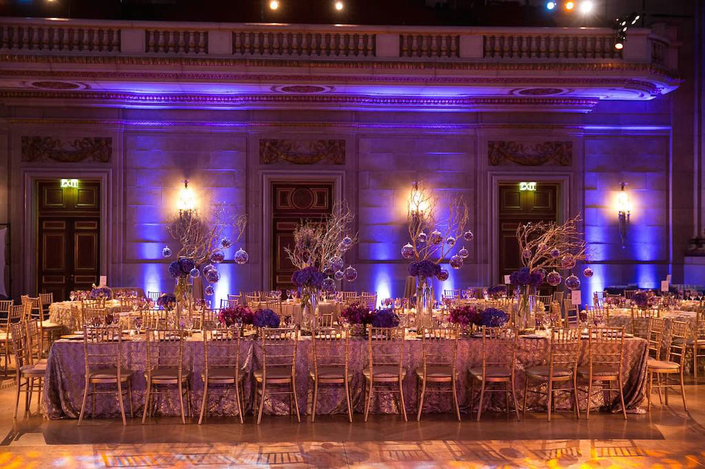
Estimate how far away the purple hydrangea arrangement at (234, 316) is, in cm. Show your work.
Endpoints: (218, 317), (254, 315)
Actual size ≈ 33.0 cm
Size in the image = √((254 - 218)² + (317 - 315)²) = 36 px
Focal length ≈ 700 px
Depth = focal length · actual size / size in the image = 700 · 33.0 / 36 = 641.7 cm
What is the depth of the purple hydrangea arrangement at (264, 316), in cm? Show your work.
Endpoints: (253, 318), (280, 318)
Actual size ≈ 24.3 cm
Size in the image = 280 - 253 = 27 px
Depth = focal length · actual size / size in the image = 700 · 24.3 / 27 = 630.0 cm
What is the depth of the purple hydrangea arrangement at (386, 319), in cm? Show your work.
Endpoints: (371, 319), (399, 319)
Actual size ≈ 25.3 cm
Size in the image = 399 - 371 = 28 px
Depth = focal length · actual size / size in the image = 700 · 25.3 / 28 = 632.5 cm
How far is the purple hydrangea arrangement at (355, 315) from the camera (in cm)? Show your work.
Endpoints: (341, 314), (372, 314)
Actual size ≈ 29.9 cm
Size in the image = 372 - 341 = 31 px
Depth = focal length · actual size / size in the image = 700 · 29.9 / 31 = 675.2 cm
